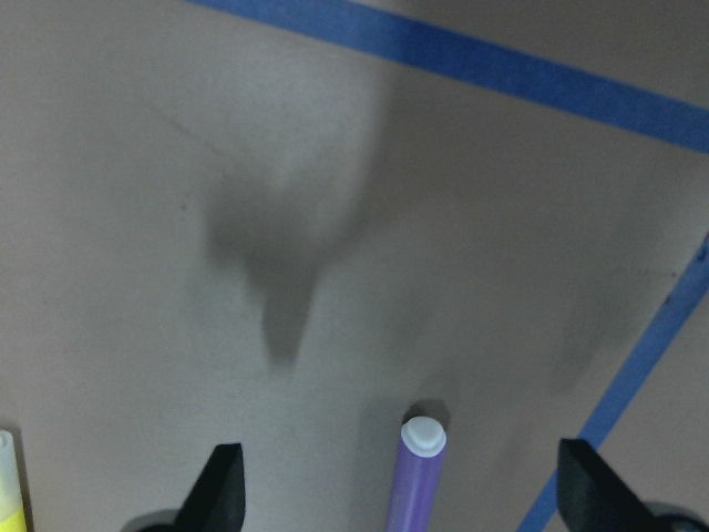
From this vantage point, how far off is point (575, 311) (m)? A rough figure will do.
0.16
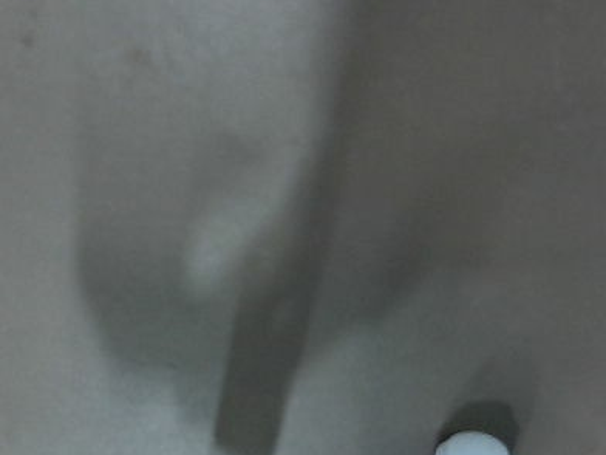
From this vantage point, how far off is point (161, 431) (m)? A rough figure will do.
0.14
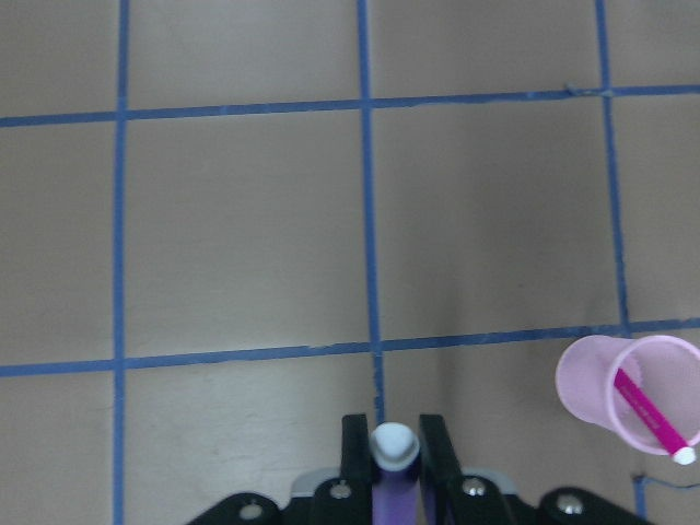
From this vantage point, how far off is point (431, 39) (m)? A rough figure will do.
0.51
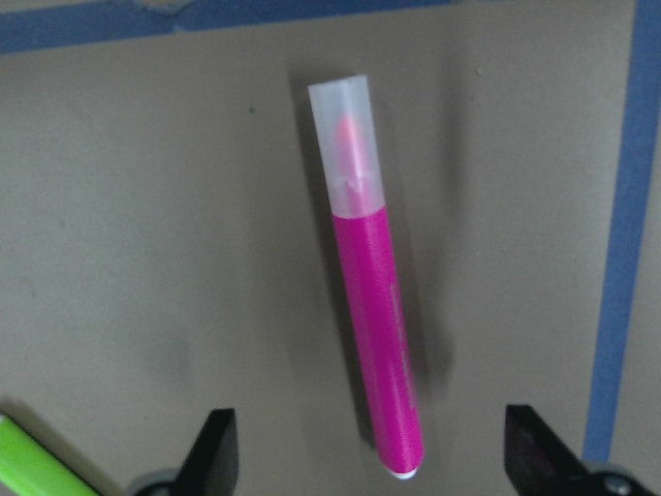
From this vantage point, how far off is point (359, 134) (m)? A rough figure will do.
0.13
